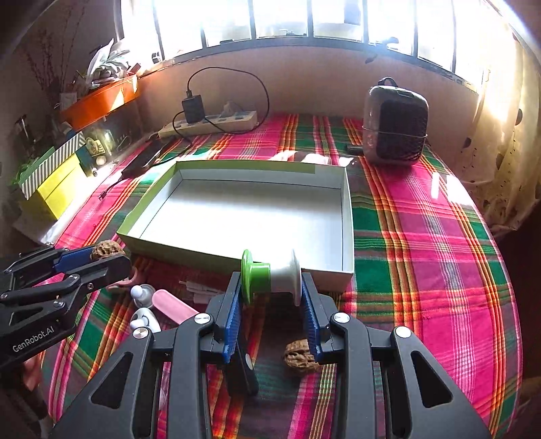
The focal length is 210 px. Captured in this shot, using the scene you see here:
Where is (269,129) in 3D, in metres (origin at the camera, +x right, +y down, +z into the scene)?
(0.001, -0.213, 0.422)

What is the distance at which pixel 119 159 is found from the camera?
17.29 inches

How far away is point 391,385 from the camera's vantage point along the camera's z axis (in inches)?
1.94

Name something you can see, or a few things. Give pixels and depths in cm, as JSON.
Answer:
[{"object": "green-and-white spool", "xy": [271, 275], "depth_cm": 10.3}, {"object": "plaid counter", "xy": [423, 270], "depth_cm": 16.9}, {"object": "nail file", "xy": [172, 305], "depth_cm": 14.6}]

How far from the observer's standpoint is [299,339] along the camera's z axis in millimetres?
144

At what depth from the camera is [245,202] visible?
9.99 inches

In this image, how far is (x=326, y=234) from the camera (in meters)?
0.211

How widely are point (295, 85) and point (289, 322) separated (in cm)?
51.8

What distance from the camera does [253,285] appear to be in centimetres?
10.4

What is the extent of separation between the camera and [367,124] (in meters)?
0.266

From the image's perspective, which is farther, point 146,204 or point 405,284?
point 146,204

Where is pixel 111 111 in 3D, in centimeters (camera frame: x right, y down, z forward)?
(-41.6, -30.4, 36.7)

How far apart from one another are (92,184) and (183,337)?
51.4 cm

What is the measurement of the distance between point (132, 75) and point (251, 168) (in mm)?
532

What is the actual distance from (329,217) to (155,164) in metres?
0.342

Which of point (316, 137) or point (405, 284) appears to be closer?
point (405, 284)

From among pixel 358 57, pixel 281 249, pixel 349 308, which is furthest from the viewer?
pixel 358 57

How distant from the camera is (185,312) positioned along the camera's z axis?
14.4cm
